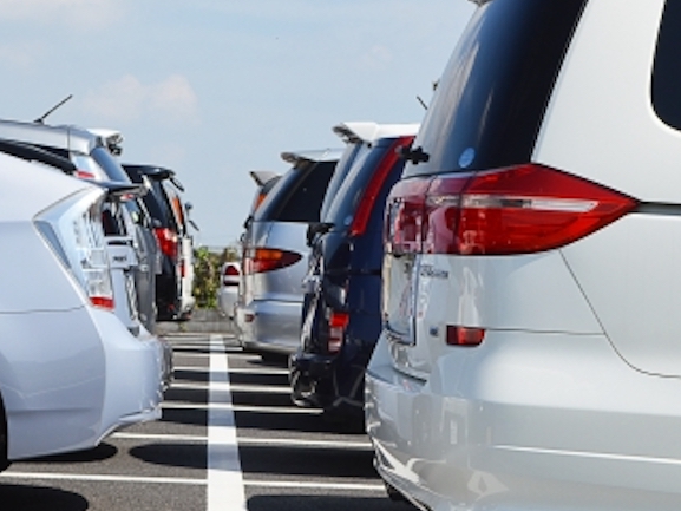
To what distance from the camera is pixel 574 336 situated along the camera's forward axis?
4.61m

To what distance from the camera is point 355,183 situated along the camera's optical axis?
918 cm

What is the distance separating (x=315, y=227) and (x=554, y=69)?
15.7 feet

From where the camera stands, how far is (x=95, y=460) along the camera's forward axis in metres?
9.44

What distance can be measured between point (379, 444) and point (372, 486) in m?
3.60

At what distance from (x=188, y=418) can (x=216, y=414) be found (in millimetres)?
403

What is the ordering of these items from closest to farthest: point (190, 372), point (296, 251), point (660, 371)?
point (660, 371) < point (296, 251) < point (190, 372)

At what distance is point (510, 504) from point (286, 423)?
7350 mm

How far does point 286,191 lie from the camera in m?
12.8

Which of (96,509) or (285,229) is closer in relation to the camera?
(96,509)

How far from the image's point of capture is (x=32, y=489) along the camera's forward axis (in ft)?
27.4

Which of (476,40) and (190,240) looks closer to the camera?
(476,40)

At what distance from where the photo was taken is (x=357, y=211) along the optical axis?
889 cm

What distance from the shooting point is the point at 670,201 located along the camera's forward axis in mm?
4624

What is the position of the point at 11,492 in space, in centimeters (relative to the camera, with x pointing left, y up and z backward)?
(152, -110, -820)

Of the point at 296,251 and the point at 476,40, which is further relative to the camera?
the point at 296,251

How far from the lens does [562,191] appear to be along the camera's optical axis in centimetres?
464

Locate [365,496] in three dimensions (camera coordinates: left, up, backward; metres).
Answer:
(-0.12, -1.13, -8.43)

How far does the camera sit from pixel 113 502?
26.0 ft

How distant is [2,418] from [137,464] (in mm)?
2536

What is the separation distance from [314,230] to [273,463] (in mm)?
1266

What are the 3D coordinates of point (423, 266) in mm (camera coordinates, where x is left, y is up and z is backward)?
(-231, -30, -5013)

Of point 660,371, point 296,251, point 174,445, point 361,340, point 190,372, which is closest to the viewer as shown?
point 660,371
